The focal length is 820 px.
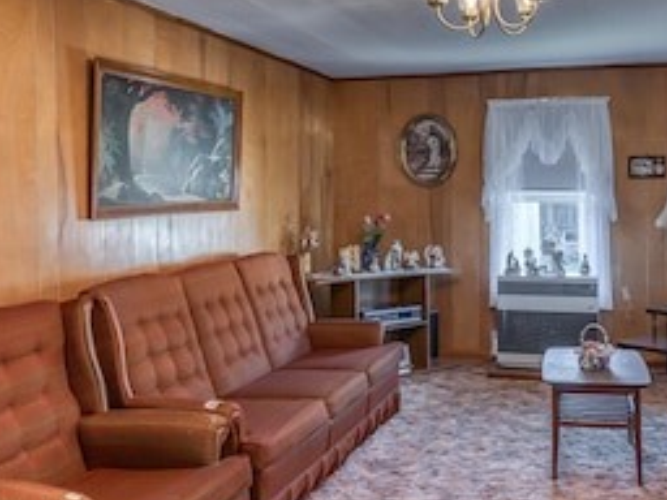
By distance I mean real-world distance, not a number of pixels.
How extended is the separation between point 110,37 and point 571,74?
4.24m

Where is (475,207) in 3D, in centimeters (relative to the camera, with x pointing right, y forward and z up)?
(125, 724, 38)

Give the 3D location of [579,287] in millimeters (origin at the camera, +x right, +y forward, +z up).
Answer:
(2005, 6679, -310)

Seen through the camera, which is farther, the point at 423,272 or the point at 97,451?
the point at 423,272

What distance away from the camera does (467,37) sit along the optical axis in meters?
5.57

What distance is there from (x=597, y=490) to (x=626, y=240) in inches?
132

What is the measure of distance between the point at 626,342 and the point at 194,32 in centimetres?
379

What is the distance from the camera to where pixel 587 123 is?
22.5 feet

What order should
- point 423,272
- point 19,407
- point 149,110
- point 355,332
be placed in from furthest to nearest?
point 423,272 > point 355,332 > point 149,110 > point 19,407

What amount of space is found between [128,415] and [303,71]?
4.31 metres

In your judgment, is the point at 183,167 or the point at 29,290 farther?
the point at 183,167

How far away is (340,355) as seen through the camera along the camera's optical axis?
207 inches

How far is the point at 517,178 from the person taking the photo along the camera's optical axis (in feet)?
23.2

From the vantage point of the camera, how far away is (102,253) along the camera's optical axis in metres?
4.15

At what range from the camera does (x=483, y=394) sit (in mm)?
6028

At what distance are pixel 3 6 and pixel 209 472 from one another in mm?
2101

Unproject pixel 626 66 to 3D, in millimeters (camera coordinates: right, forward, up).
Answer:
(2427, 6799, 1520)

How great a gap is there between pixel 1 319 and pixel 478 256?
16.1 feet

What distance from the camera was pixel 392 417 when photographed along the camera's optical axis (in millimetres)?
5391

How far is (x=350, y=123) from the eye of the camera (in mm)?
7539

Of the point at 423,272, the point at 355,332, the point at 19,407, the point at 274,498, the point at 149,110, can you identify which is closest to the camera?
the point at 19,407

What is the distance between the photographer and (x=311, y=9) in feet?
15.5

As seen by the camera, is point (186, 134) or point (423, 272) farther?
point (423, 272)
